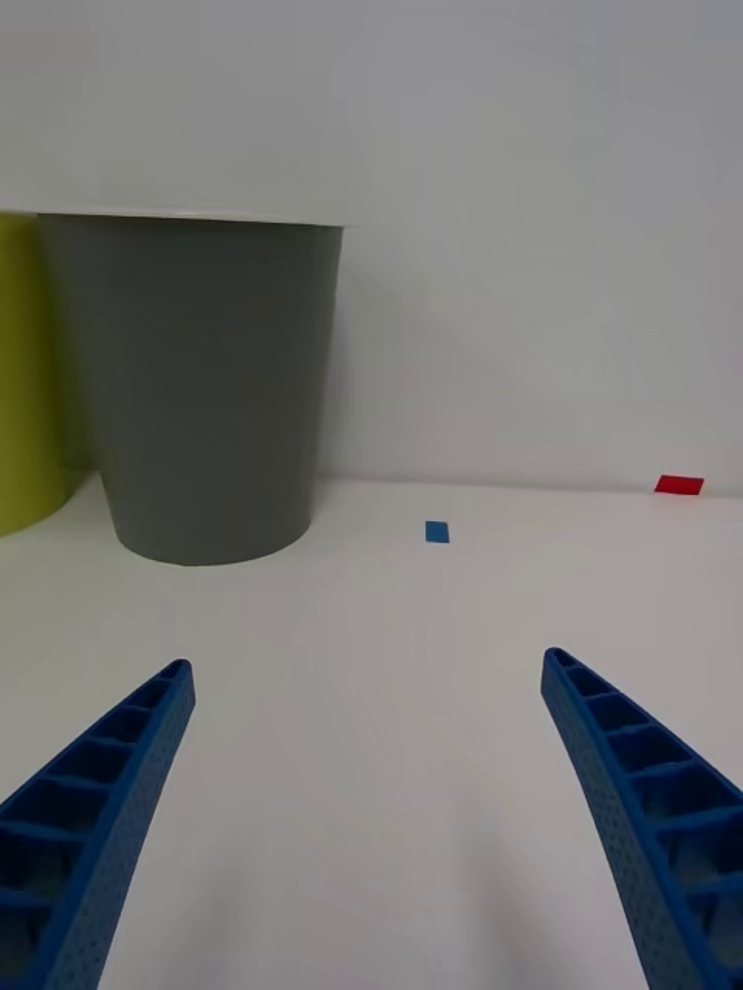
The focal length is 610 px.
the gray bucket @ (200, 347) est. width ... 159 millimeters.
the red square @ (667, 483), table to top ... 16 millimeters.
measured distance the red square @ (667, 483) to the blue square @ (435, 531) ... 262 millimeters.
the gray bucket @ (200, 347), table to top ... 221 millimeters.
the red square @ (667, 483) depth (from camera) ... 598 millimeters.
